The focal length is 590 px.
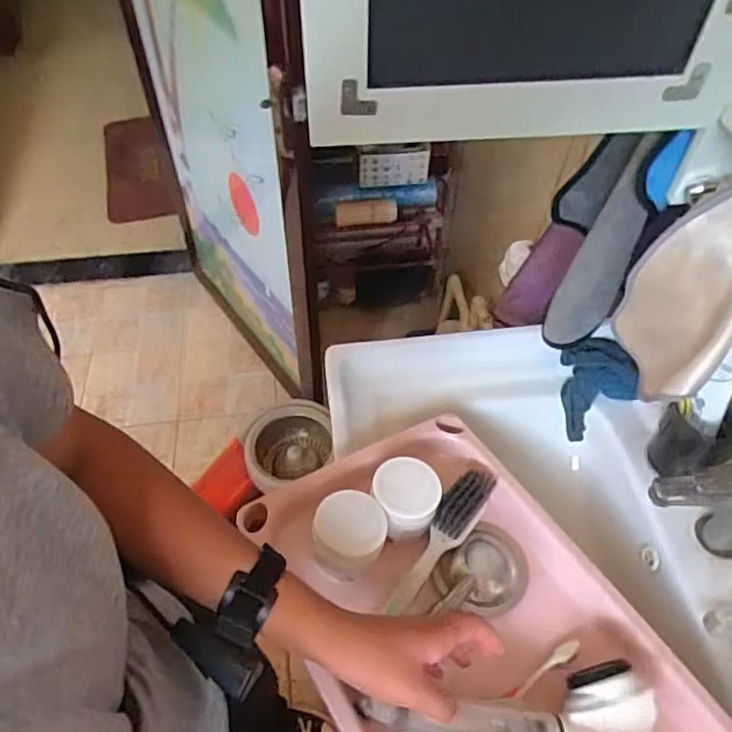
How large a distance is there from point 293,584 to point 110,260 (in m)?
2.012

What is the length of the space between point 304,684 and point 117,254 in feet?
5.340

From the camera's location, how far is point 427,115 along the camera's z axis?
502mm

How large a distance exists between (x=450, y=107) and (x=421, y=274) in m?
1.520

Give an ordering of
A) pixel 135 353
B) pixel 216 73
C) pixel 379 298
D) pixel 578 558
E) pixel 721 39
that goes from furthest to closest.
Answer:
pixel 379 298, pixel 135 353, pixel 216 73, pixel 578 558, pixel 721 39

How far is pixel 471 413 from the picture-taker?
77.5 centimetres

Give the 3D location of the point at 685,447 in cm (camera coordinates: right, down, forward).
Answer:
(35.0, 8.9, 66.4)

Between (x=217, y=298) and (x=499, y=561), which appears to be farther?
(x=217, y=298)

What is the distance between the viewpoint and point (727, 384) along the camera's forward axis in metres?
0.613

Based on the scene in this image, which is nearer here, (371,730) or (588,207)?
(371,730)

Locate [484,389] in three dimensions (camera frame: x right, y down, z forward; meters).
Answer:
(0.154, 0.031, 0.780)

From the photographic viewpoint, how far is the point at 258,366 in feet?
6.018

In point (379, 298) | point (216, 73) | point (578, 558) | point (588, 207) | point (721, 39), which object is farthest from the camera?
point (379, 298)

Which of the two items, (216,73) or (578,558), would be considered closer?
(578,558)

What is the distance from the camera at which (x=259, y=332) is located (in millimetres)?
1716

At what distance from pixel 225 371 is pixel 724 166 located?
1.487 meters

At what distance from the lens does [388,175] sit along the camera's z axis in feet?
5.034

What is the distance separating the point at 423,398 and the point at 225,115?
767 mm

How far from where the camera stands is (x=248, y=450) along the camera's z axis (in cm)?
148.3

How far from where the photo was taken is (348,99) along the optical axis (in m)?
0.494

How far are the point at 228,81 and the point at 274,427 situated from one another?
78.2 centimetres

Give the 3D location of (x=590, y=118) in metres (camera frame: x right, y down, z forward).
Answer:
(0.190, -0.210, 0.518)

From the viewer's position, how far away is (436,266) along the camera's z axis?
1.982 meters
